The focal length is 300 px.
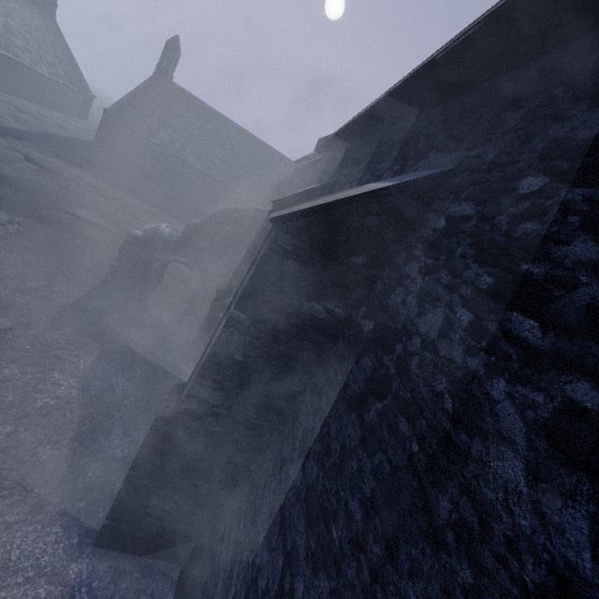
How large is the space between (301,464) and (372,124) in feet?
18.2

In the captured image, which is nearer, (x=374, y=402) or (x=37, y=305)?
(x=374, y=402)

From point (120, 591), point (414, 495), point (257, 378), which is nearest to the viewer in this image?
point (414, 495)

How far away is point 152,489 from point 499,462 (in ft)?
12.8

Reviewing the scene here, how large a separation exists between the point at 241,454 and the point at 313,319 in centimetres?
195

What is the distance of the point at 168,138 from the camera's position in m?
30.1

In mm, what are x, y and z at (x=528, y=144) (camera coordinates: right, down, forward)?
(1486, -1006, 1945)

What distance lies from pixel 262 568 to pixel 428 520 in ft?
5.79

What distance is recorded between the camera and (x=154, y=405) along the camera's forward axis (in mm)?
6301

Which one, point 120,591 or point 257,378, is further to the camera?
point 120,591

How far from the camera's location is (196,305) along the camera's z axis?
10922 mm

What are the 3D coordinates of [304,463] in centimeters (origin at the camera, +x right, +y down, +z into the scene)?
(4, 141, 257)

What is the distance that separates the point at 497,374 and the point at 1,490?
581 cm

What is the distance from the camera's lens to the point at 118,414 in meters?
5.70

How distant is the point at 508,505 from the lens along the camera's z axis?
1154mm

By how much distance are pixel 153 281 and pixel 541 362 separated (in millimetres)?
11181

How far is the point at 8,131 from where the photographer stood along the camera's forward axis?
57.0 feet

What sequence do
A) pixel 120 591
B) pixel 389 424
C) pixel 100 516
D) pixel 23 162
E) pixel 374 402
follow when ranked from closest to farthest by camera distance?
pixel 389 424 < pixel 374 402 < pixel 120 591 < pixel 100 516 < pixel 23 162

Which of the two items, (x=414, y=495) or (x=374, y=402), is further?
(x=374, y=402)

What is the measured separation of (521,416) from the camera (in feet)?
4.12

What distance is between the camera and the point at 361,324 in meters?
2.79

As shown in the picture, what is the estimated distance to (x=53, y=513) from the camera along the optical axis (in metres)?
3.97

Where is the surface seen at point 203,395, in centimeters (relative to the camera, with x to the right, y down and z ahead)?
(-104, 104, 323)
